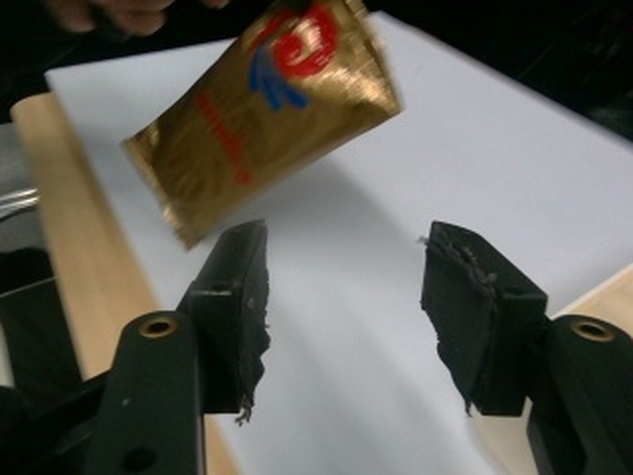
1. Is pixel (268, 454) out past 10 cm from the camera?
yes
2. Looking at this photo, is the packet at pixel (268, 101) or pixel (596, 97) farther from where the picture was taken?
pixel (596, 97)
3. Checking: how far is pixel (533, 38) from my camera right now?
145.5 cm
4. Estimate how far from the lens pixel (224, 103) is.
26.8 cm
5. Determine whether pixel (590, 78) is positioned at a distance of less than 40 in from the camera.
no
